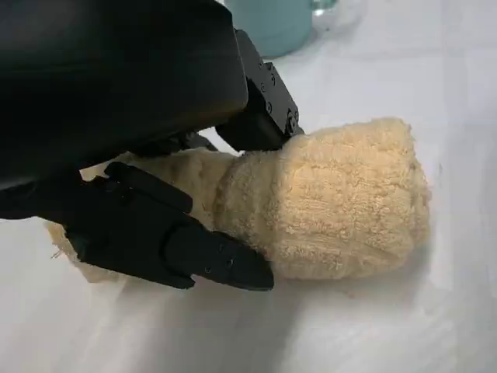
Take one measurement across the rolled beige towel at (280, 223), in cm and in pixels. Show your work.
True span ≈ 5.3 cm
Edges: (271, 152), (288, 277)
Apparent span = √((288 − 271)² + (277 − 152)²) = 126 px
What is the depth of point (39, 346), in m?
0.171
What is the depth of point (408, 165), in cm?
11.2
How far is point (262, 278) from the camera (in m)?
0.123
